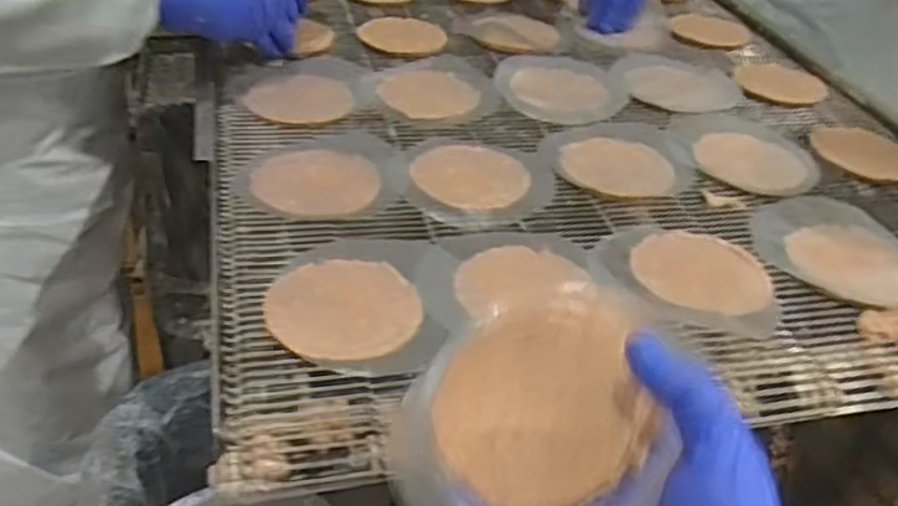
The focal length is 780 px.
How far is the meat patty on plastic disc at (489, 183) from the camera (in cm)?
58.1
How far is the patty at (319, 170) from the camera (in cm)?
56.4
